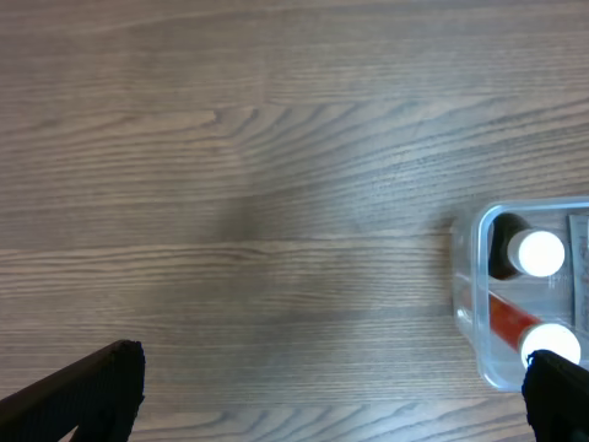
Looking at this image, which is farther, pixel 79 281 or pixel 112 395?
pixel 79 281

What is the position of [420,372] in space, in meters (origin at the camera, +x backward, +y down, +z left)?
(-0.365, 0.143, -0.119)

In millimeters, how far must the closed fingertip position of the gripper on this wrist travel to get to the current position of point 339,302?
281

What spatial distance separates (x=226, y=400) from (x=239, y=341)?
58 millimetres

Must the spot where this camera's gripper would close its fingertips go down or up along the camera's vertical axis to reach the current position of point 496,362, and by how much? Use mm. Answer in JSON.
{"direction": "down", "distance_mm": 67}

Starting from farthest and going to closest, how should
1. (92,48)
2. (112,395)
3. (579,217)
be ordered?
(92,48) > (579,217) > (112,395)

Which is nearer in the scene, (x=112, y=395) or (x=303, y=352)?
(x=112, y=395)

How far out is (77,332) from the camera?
39.6cm

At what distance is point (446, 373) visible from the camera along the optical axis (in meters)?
0.36

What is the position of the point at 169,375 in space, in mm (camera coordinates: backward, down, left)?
(-389, 146, 117)

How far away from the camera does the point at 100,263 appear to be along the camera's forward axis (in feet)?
1.29

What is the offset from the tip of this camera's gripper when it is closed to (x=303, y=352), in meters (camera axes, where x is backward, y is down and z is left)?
(-0.280, 0.090, -0.001)

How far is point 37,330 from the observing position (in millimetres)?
400

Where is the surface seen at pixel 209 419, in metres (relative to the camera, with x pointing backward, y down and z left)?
(-0.386, 0.189, 0.080)

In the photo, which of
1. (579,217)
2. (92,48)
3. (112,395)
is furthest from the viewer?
(92,48)

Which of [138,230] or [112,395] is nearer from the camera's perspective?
[112,395]

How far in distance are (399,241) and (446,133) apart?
109mm

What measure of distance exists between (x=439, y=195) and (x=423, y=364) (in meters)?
0.16

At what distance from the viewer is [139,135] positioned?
385mm

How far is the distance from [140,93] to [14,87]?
0.12 m

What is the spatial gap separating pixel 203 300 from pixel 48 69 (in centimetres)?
25.8

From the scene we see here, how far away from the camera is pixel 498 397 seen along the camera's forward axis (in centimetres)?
35.8

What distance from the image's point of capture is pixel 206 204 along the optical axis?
0.38 m

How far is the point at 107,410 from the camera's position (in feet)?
0.28

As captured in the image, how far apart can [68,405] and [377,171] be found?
322 millimetres

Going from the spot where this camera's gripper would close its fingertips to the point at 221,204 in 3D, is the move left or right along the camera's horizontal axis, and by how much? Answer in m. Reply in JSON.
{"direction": "left", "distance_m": 0.075}

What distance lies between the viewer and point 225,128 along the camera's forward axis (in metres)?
0.38
